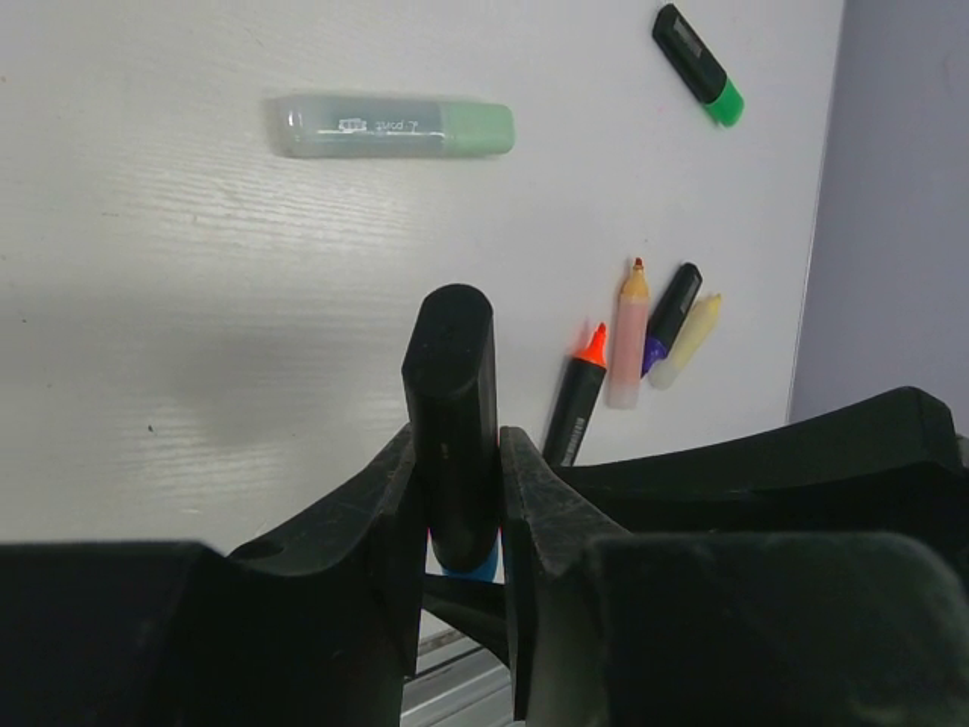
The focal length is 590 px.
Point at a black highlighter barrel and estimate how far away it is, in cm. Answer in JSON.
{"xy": [448, 362], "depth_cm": 10.1}
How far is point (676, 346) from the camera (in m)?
0.441
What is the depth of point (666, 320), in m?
0.423
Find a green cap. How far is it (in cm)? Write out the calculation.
Pixel: (479, 129)
Edges: (477, 103), (477, 155)
Size in pixels = 155 - 103 = 52 px
Real size ≈ 2.4 cm
Depth = focal length · real size / size in pixels = 590 · 2.4 / 52 = 27.2 cm
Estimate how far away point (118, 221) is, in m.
0.206
